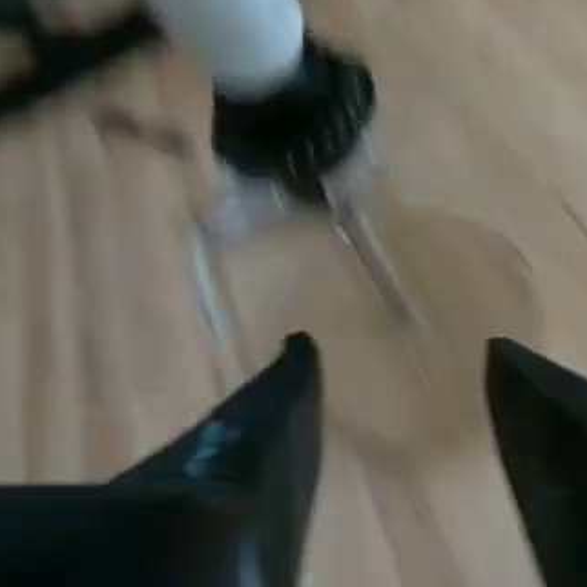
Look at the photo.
<question>How much does the wrist need to advance for the fingertips to be even with the wooden disc at (405, 370), in mm? Answer in a sentence.</question>
<answer>Moving straight along its axis, the tool tip reaches the level of the wooden disc at (405, 370) after 205 mm.</answer>
